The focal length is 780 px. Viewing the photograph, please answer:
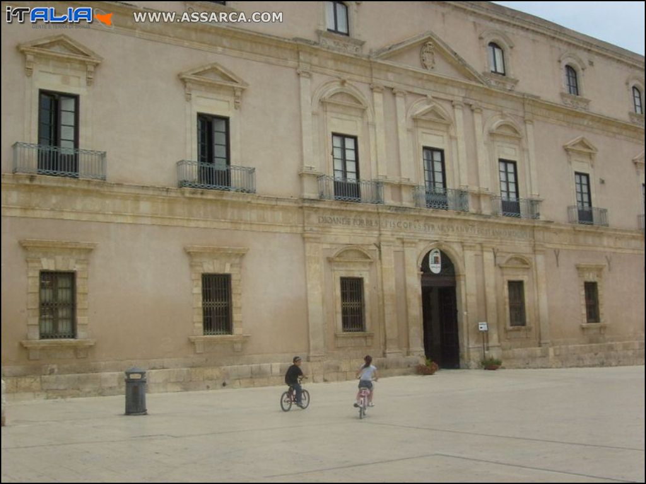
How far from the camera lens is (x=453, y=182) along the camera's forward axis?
27391 millimetres

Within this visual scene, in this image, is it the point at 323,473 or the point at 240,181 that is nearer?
the point at 323,473

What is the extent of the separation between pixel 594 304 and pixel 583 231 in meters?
3.02

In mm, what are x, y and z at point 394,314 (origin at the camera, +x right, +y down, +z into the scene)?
(2261, 2301, 24734)

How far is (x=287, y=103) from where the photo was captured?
23.6 meters

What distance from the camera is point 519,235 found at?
94.8 ft

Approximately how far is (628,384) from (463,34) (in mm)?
14497

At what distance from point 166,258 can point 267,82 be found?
6.33 metres

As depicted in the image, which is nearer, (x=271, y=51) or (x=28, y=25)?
(x=28, y=25)

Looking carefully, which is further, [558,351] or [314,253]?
[558,351]

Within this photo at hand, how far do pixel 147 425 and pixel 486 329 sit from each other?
16.3 meters

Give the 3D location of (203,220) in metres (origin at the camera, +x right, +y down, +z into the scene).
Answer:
(-3.25, -0.59, 21.27)

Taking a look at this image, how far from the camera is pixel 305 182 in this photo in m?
23.4

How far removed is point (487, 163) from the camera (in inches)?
1126

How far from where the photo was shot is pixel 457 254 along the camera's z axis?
2684 cm

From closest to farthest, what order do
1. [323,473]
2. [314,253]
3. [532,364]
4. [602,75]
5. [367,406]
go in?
[323,473]
[367,406]
[314,253]
[532,364]
[602,75]

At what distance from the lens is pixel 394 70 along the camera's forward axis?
26141 millimetres

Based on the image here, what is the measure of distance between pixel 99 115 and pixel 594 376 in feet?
52.7

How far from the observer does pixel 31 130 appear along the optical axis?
18.9m

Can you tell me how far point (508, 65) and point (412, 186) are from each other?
7.89 meters

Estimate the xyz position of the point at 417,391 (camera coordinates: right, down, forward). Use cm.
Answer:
(239, 377, 1981)

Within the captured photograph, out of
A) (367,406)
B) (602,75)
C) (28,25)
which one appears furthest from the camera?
(602,75)

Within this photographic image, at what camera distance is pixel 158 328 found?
20203mm
